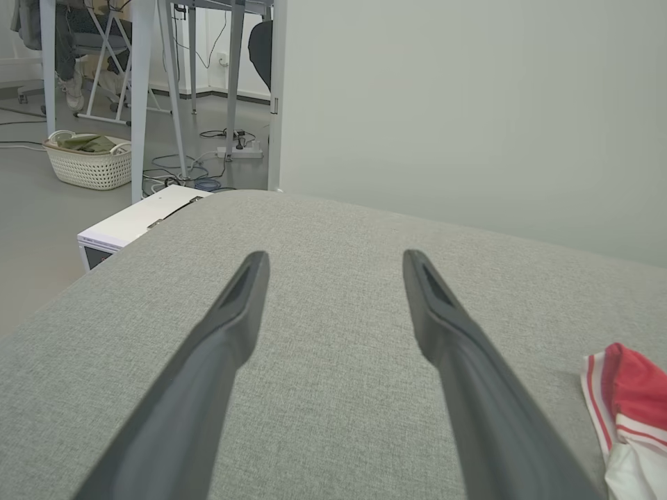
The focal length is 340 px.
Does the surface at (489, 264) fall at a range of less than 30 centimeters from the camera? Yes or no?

no

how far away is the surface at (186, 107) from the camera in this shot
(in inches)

100.1 inches

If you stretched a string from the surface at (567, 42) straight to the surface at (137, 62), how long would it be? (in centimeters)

106.0 centimeters

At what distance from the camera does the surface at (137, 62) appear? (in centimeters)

94.1 centimeters

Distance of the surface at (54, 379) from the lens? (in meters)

0.234 meters

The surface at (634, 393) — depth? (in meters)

0.240 meters

